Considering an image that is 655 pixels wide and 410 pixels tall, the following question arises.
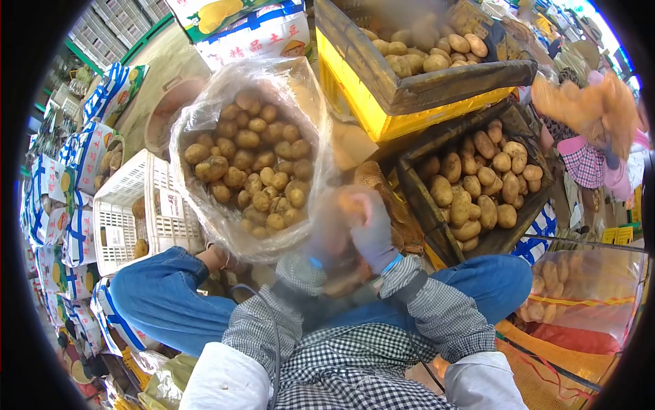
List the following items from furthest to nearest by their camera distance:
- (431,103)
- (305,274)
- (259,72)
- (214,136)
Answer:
(214,136)
(259,72)
(431,103)
(305,274)

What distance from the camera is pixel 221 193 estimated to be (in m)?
0.581

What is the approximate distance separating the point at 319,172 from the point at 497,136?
2.260ft

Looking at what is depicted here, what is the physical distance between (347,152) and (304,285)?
33.1 cm

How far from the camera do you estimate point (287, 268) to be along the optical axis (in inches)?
12.67

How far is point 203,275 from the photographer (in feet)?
1.486

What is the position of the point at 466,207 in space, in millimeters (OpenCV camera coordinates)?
(376, 7, 540)

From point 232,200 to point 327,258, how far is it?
1.574 feet

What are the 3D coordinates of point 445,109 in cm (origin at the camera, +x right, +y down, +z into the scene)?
(29.2, -26.4, 48.2)

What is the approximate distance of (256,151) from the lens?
0.673m

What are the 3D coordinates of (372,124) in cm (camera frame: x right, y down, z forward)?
(8.0, -19.5, 48.2)

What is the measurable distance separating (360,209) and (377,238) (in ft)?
0.185

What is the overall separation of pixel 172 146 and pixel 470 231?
953mm

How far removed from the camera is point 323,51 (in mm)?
521

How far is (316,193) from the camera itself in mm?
441

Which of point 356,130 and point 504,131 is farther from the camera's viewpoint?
point 504,131

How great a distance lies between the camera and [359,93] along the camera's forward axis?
48.8 centimetres

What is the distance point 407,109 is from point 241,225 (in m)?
0.573

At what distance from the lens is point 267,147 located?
2.283 feet

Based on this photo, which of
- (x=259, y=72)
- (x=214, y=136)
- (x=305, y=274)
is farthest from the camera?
(x=214, y=136)

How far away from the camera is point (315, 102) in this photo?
1.652 feet
